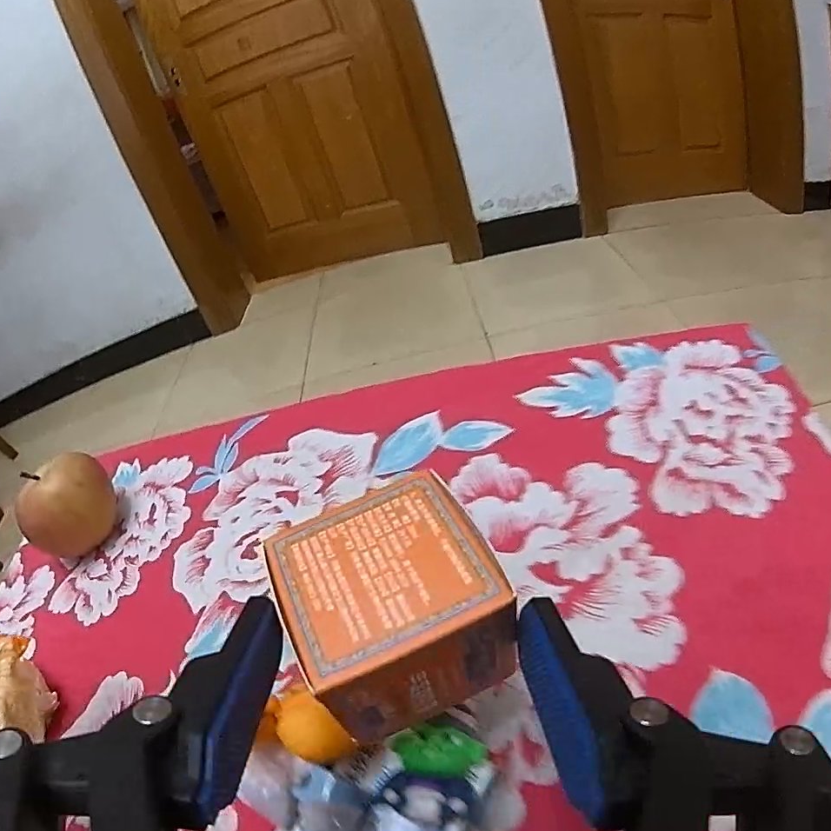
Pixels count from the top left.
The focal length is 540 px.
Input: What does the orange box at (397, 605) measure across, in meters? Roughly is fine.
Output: 0.05 m
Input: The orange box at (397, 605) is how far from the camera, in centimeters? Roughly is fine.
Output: 11 cm
